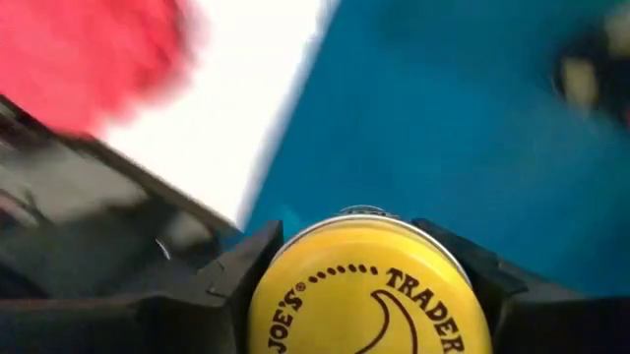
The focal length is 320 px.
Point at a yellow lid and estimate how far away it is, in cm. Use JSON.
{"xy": [364, 291], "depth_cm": 6.2}
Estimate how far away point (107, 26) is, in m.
0.213
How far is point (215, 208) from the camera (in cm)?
28.1
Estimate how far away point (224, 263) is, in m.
0.073
